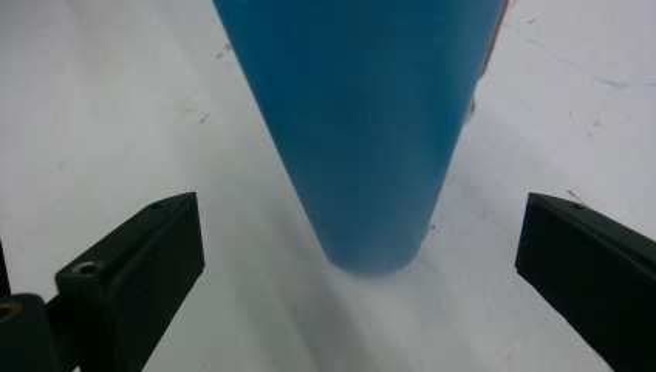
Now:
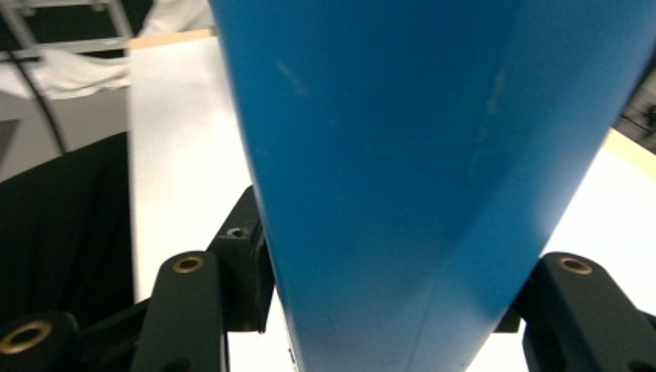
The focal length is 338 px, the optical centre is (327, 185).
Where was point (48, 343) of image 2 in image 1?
on the gripper
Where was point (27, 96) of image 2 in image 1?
out of view
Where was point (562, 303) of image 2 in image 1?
on the gripper
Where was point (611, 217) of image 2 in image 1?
out of view
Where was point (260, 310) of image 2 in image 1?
on the gripper
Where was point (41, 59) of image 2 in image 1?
out of view
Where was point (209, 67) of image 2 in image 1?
out of view
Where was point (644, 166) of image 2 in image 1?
out of view
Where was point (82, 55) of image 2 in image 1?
out of view
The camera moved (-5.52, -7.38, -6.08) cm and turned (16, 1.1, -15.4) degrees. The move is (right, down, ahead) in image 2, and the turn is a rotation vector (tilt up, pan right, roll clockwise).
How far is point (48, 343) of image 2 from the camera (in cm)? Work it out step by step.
Match in image 1: it moves with the camera, so can't triangulate
Depth by eye ≈ 5.2 cm
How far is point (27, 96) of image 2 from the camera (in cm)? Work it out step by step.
Match in image 1: out of view, so can't triangulate
Depth by eye ≈ 151.9 cm
